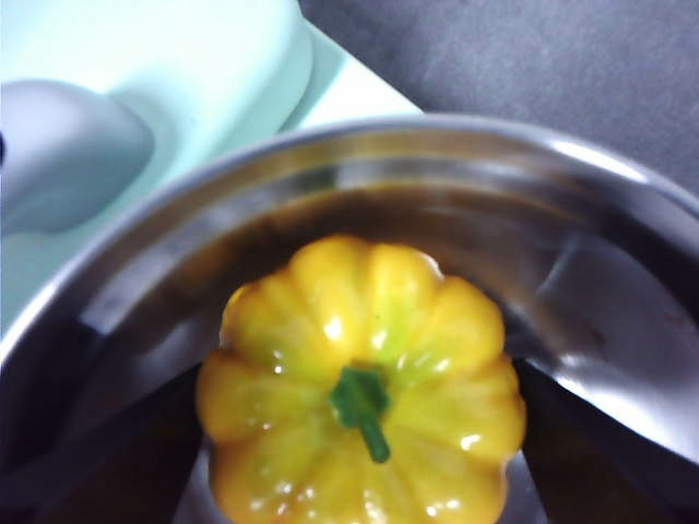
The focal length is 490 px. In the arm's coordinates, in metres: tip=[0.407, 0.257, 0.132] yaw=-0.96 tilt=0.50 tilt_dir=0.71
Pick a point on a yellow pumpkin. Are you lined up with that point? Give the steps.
Yellow pumpkin: at (360, 329)
Spot straight below the gripper: (362, 378)
Gap right in the image ~ 0.001 m
Gap up in the image ~ 0.012 m
Image right, in the arm's axes = (cos(yaw), sin(yaw)) = (cos(-0.96), sin(-0.96)) = (0.574, -0.819)
Image up, in the arm's axes = (-sin(yaw), cos(yaw)) = (0.819, 0.574)
Move = gap right * image right + gap up * image up = 0.001 * (0.574, -0.819) + 0.012 * (0.819, 0.574) = (0.010, 0.006) m
Goal = tip + move = (0.407, 0.257) + (0.010, 0.006) = (0.417, 0.263) m
Distance to move = sqrt(0.010**2 + 0.006**2) = 0.012 m
Lined up (within 0.02 m)? 0.012 < 0.02, so yes
